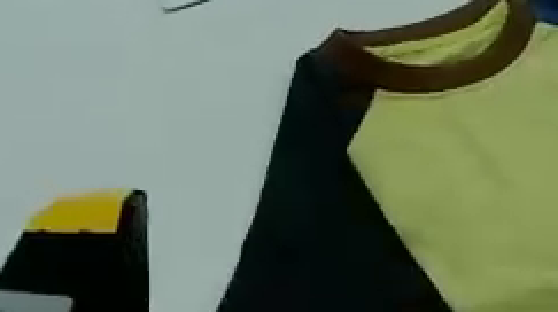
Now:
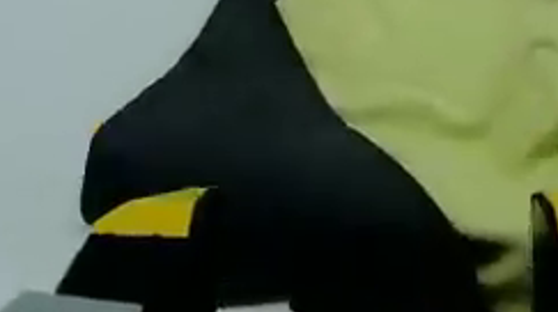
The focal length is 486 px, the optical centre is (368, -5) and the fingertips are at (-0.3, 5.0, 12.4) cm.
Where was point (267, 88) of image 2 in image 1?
[364, 286]
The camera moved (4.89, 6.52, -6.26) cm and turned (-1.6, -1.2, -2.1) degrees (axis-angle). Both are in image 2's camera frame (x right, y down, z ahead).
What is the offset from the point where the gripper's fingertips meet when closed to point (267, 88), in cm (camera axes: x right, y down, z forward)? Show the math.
Same point in image 1: (364, 286)
Lens distortion: too large to triangulate
Depth by eye: about 22.3 cm
Right of the camera: about -4.8 cm
Down from the camera: about 4.4 cm
Offset = (right, down, depth) - fingertips = (-4.8, 4.4, 22.3) - (-0.3, 5.0, 12.4) = (-4.5, -0.6, 9.9) cm
Between the fingers? no
